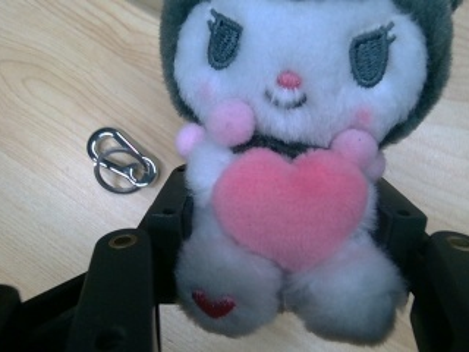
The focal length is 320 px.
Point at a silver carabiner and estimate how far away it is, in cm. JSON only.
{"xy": [123, 170], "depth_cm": 19.2}
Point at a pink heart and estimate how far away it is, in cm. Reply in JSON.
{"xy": [290, 204], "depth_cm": 7.2}
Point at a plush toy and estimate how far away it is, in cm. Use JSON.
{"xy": [305, 78], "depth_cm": 7.2}
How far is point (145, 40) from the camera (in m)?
0.200
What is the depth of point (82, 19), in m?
0.204
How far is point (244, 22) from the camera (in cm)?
7.1
